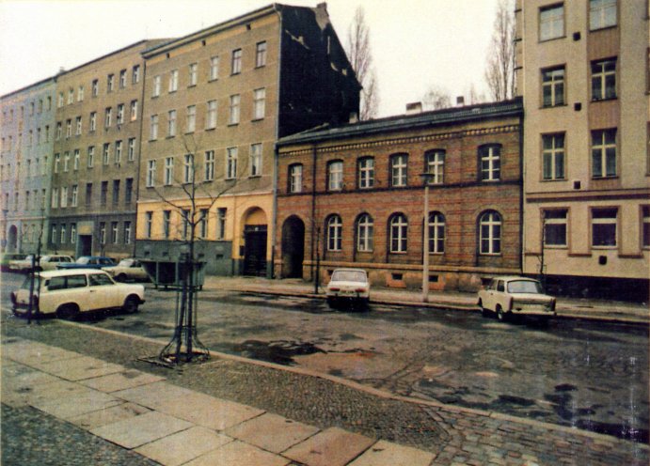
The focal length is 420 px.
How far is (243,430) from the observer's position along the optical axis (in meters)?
5.18

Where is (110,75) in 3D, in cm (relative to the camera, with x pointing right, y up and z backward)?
(-2189, 1608, -4272)

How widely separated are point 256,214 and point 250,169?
344 cm

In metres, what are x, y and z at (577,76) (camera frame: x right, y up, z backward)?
(12.72, 7.90, -21.11)

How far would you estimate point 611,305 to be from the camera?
59.7ft

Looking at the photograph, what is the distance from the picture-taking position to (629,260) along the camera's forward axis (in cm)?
1934

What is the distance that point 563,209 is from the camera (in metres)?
20.9

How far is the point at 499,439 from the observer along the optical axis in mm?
5086

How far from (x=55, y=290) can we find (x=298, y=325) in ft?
25.2

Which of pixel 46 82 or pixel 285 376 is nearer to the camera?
pixel 285 376

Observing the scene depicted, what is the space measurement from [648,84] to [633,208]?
5.73m

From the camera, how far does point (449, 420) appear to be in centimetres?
567

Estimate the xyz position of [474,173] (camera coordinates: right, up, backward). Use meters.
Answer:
(8.15, 3.26, -22.81)

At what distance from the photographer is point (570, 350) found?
10078 millimetres

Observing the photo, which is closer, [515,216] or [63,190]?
[515,216]

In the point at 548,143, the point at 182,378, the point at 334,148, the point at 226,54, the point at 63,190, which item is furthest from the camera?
the point at 63,190

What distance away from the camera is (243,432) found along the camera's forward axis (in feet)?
16.8

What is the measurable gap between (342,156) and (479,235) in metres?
10.0

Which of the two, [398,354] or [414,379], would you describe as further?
[398,354]

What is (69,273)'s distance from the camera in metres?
13.5

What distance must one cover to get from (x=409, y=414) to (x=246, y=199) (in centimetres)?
2693

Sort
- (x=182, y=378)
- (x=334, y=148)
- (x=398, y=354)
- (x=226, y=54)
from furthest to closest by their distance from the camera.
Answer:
(x=226, y=54), (x=334, y=148), (x=398, y=354), (x=182, y=378)

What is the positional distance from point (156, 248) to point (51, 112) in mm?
26472
